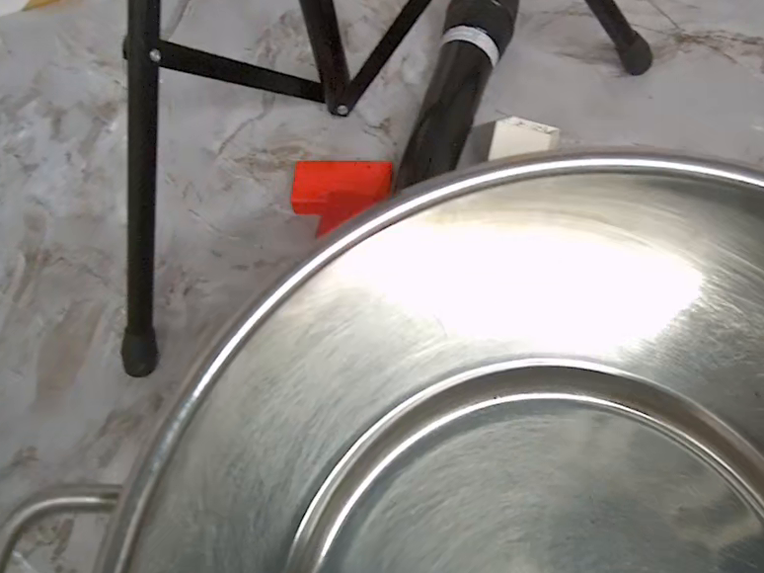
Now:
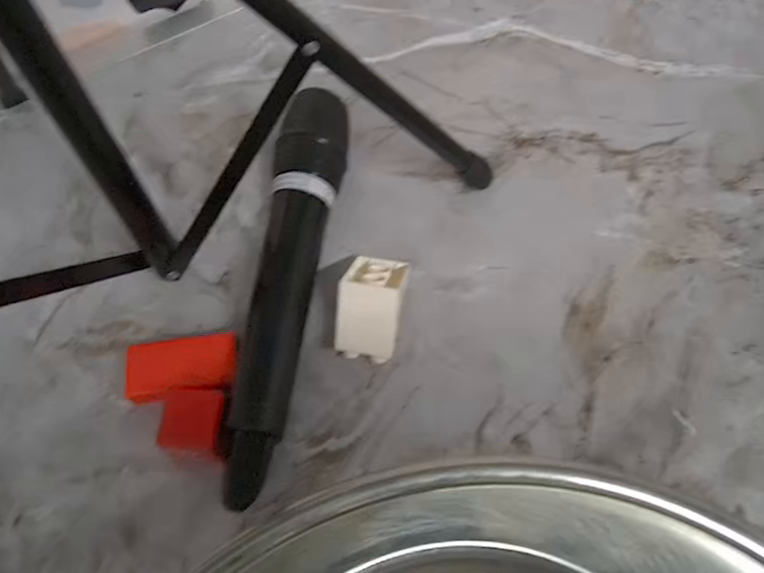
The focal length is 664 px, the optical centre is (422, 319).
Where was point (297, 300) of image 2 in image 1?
[451, 147]
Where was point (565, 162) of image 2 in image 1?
[726, 60]
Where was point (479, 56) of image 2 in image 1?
out of view
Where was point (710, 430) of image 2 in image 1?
out of view
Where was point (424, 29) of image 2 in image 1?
out of view
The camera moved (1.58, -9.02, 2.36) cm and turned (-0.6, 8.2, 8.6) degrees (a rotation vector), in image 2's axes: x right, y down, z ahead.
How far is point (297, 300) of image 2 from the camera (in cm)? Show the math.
Match in image 1: (451, 147)
Lens distortion: small, but non-square pixels can throw off triangulation
Estimated depth ~ 35.9 cm
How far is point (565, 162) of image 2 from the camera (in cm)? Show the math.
Match in image 1: (726, 60)
Lens distortion: small, but non-square pixels can throw off triangulation
Estimated depth ~ 42.9 cm
